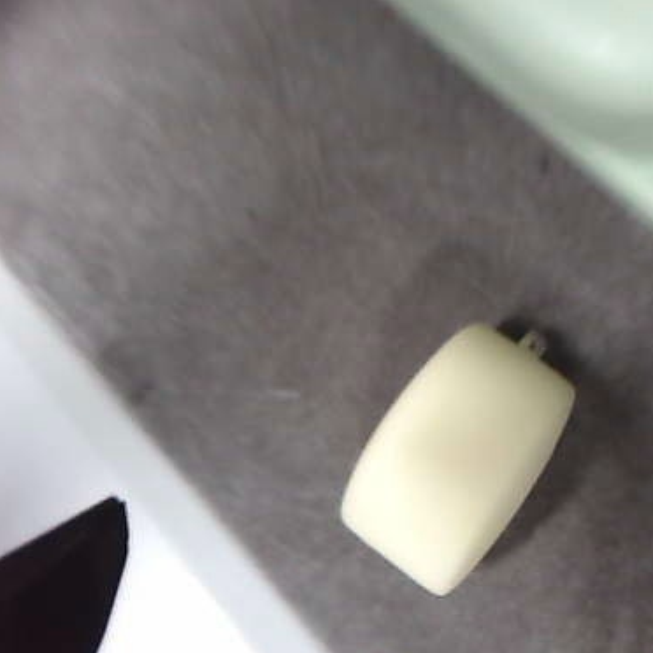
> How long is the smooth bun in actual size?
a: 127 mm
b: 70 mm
b: 70 mm
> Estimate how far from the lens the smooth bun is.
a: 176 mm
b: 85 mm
a: 176 mm
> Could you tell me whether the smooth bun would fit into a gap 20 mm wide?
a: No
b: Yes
a: No
